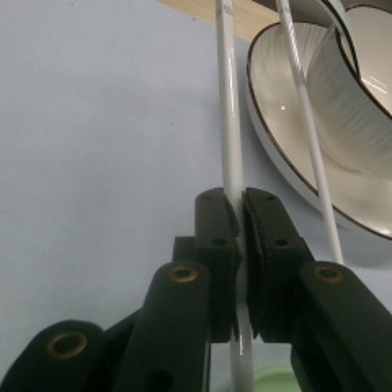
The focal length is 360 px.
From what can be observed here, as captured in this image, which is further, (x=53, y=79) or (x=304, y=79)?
(x=304, y=79)

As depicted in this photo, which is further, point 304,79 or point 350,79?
point 304,79

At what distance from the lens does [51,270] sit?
0.149m

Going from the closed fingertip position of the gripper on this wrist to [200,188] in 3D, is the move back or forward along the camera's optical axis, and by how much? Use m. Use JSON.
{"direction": "forward", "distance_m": 0.086}

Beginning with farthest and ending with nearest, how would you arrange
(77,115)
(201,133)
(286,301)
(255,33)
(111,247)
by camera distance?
(255,33), (201,133), (77,115), (111,247), (286,301)

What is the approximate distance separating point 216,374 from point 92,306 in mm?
61

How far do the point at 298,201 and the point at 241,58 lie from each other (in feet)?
0.394

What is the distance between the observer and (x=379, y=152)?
18.8 centimetres

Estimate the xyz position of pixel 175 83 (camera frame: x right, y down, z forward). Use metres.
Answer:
(-0.013, -0.071, 0.226)

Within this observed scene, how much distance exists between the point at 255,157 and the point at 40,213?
13.1 cm

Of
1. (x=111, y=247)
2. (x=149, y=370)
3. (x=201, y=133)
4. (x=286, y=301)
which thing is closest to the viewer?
(x=149, y=370)

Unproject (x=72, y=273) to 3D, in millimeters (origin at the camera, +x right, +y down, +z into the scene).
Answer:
(-53, 33, 152)

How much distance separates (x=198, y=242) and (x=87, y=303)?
9.2cm

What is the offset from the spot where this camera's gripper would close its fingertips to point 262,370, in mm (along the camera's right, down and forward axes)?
(18, 68, 40)

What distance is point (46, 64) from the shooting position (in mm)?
194

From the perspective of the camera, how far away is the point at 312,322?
0.062 metres

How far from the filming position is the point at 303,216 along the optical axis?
0.723 ft

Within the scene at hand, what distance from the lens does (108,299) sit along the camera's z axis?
0.503 ft

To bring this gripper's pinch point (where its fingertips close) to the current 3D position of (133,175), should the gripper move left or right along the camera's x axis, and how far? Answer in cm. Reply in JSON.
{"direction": "left", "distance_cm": 4.4}

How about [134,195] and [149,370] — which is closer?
[149,370]

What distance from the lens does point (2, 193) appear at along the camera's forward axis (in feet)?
0.509

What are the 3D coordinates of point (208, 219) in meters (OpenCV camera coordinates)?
(0.003, 0.006, 0.087)

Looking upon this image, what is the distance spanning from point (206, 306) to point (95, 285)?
4.15 inches

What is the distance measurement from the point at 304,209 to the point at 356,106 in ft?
0.232

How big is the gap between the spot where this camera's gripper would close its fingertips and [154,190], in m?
0.081

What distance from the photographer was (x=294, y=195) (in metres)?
0.225

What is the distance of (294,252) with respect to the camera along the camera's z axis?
2.88 inches
